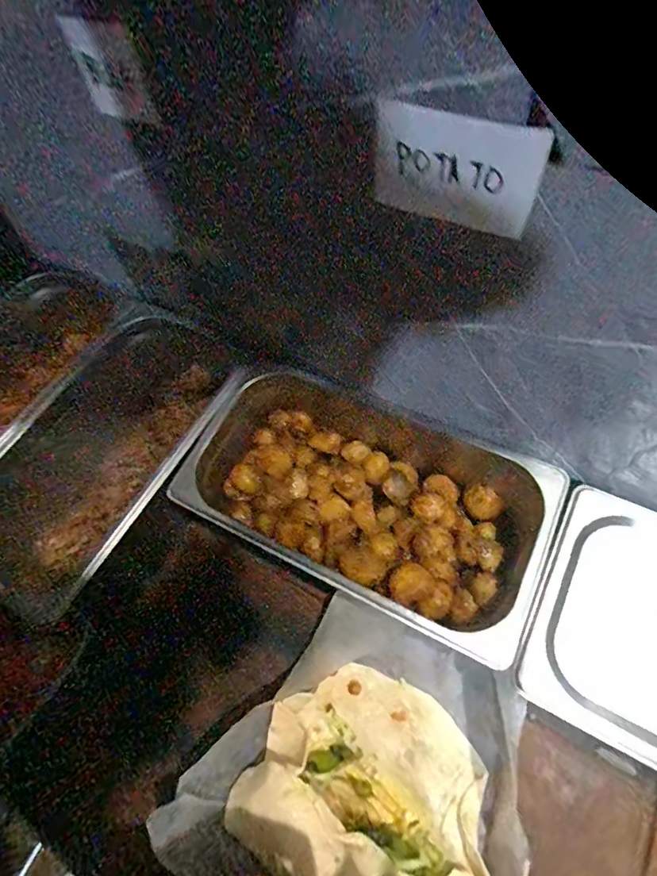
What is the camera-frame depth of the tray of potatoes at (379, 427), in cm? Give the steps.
Edges: (212, 419), (538, 584)
Actual size across the line of sight ≈ 35.9 cm
Apparent size = √((538 - 212)² + (584 - 419)²) = 365 px
Focal length ≈ 460 px
Depth = focal length × actual size / apparent size = 460 × 35.9 / 365 = 45.2 cm
